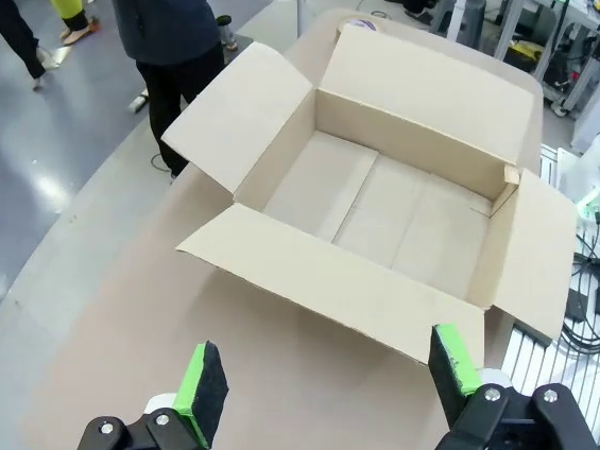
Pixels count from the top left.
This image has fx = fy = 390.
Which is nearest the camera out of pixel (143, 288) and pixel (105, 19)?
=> pixel (143, 288)
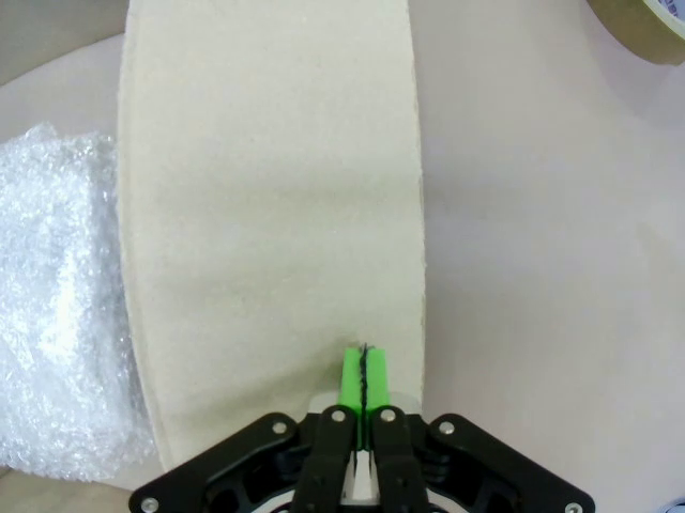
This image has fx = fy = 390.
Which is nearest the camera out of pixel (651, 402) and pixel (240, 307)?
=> pixel (240, 307)
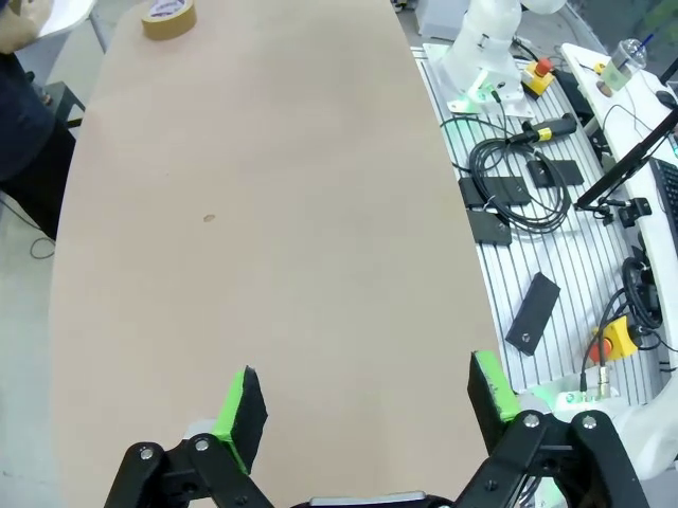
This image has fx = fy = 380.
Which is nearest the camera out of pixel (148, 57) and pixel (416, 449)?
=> pixel (416, 449)
